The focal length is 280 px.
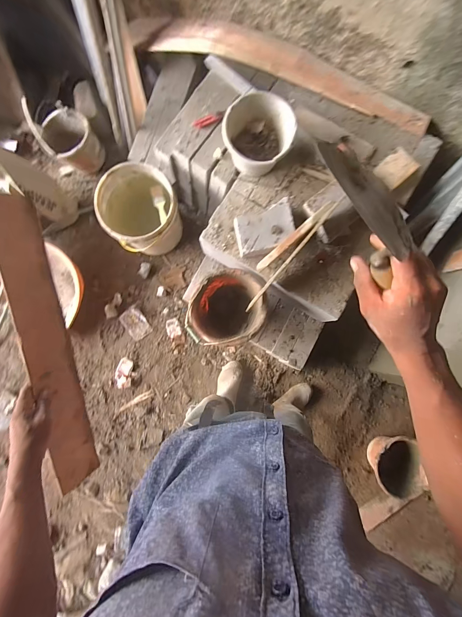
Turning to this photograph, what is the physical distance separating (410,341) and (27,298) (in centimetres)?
62.5

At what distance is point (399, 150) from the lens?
41.74 inches

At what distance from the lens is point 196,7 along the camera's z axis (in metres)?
1.144

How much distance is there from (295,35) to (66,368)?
1403 mm

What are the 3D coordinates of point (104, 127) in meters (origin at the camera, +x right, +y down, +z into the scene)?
(-0.650, -0.930, 1.465)

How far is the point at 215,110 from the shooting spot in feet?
3.673

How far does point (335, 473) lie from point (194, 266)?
1.203 metres

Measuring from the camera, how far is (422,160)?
3.608ft

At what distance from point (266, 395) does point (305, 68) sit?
1383mm

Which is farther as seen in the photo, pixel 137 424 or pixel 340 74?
pixel 137 424

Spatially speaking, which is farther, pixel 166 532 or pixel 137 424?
pixel 137 424

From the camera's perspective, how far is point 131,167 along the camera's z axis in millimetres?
1183

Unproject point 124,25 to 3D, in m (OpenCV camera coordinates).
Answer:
(-0.421, -1.113, 1.121)

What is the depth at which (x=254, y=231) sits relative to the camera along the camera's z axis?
1001 mm

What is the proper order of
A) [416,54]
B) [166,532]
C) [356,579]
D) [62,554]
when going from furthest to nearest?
[62,554] → [416,54] → [166,532] → [356,579]

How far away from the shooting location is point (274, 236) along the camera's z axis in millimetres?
996

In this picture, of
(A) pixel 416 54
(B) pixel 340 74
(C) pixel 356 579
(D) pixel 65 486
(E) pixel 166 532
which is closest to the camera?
(C) pixel 356 579

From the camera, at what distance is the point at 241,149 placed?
1.073 metres

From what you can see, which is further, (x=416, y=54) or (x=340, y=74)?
(x=340, y=74)

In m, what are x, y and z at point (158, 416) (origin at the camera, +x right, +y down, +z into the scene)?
(-0.351, 0.521, 1.378)

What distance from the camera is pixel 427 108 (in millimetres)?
1098

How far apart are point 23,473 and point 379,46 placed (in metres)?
1.556

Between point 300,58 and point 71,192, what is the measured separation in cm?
126.5
